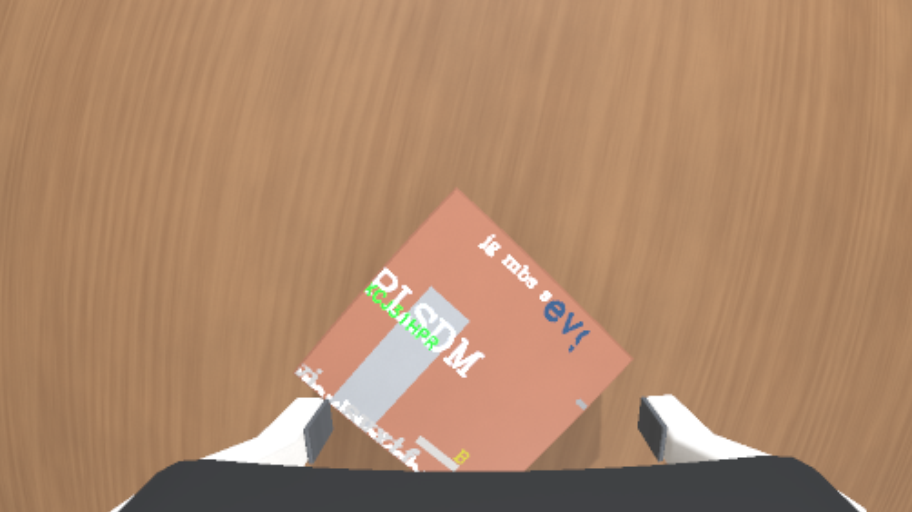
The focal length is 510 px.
the box seen at column 464, row 351 or point column 767, row 111 nearest fingertips ... The box seen at column 464, row 351.
point column 35, row 11 left/right of gripper ... Left.
approach-axis distance from the jaw tips to point column 35, row 11 ... 5.3 centimetres.
